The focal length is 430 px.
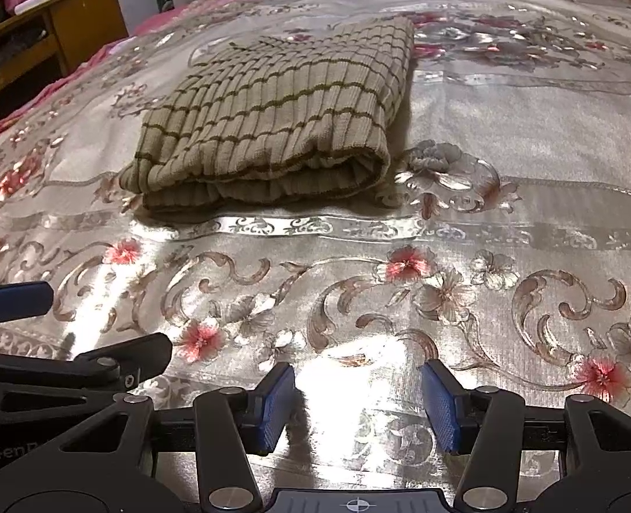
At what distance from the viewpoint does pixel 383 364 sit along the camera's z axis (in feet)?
0.571

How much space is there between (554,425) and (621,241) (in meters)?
0.170

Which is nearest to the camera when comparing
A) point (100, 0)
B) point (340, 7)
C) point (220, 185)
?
point (220, 185)

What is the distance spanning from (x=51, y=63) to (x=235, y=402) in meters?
1.627

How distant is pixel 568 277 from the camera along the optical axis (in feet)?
0.602

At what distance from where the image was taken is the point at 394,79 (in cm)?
28.8

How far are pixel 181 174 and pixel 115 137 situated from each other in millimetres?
196

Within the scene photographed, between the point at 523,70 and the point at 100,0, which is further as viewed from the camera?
the point at 100,0

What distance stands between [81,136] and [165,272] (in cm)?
30.7

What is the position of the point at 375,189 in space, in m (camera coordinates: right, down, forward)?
(0.036, -0.041, 0.261)

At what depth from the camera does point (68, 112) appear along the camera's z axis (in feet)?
1.859

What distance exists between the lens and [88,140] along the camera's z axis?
0.429 metres

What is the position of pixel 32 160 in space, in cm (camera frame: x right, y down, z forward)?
(-36.3, -12.3, 45.7)

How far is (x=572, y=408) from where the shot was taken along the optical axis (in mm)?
76

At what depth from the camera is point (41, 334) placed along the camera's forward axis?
233 mm

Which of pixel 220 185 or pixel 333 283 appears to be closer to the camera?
pixel 333 283

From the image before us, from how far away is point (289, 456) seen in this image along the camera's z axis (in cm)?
15.3

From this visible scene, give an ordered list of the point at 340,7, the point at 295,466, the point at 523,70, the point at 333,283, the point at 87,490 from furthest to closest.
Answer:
the point at 340,7 → the point at 523,70 → the point at 333,283 → the point at 295,466 → the point at 87,490

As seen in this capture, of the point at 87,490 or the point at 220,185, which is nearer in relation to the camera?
the point at 87,490

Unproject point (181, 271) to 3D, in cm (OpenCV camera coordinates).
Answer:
(-7.9, 0.8, 24.6)

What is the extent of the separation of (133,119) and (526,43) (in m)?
0.466

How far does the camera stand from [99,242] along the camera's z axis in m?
0.285

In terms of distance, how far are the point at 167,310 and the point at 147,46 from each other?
2.567ft
